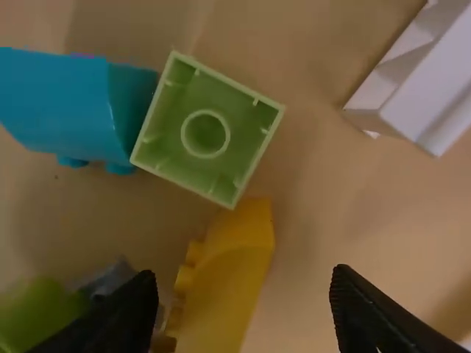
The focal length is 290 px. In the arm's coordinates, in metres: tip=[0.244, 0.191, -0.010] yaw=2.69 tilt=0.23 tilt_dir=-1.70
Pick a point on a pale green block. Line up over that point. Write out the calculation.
Pale green block: at (243, 135)
Going straight down, the gripper lands at: (243, 283)
Gap right in the picture ≈ 0.000 m
Gap up in the picture ≈ 0.049 m
Picture right, in the arm's axes = (cos(yaw), sin(yaw)) = (cos(2.69), sin(2.69)) = (-0.900, 0.436)
Picture up, in the arm's axes = (-sin(yaw), cos(yaw)) = (-0.436, -0.900)
Move = gap right · picture right + gap up · picture up = 0.000 · (-0.900, 0.436) + 0.049 · (-0.436, -0.900) = (-0.021, -0.044) m
Goal = tip + move = (0.244, 0.191) + (-0.021, -0.044) = (0.223, 0.147) m
Length of the move = √((-0.021)² + (-0.044)²) = 0.049 m
Lined up to begin with (within 0.02 m)? 0.049 ≥ 0.02, so no
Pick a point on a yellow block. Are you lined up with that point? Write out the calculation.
Yellow block: at (235, 282)
Going straight down, the gripper lands at: (243, 283)
Gap right in the picture ≈ -0.001 m
Gap up in the picture ≈ 0.009 m
Picture right, in the arm's axes = (cos(yaw), sin(yaw)) = (cos(2.69), sin(2.69)) = (-0.900, 0.436)
Picture up, in the arm's axes = (-sin(yaw), cos(yaw)) = (-0.436, -0.900)
Move = gap right · picture right + gap up · picture up = -0.001 · (-0.900, 0.436) + 0.009 · (-0.436, -0.900) = (-0.003, -0.009) m
Goal = tip + move = (0.244, 0.191) + (-0.003, -0.009) = (0.241, 0.182) m
Length of the move = √((-0.003)² + (-0.009)²) = 0.009 m
Lined up (within 0.02 m)? 0.009 < 0.02, so yes
